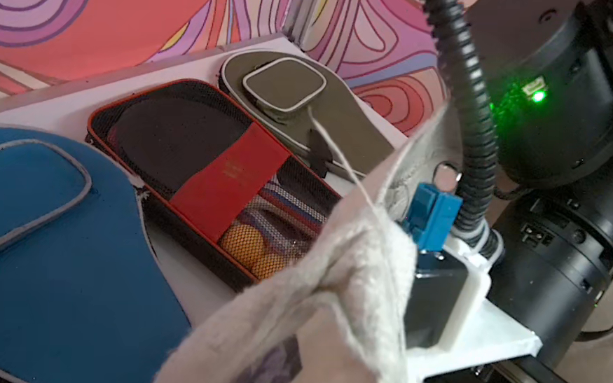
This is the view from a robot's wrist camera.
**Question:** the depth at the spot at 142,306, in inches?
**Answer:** 15.7

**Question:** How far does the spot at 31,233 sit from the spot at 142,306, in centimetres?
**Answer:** 9.9

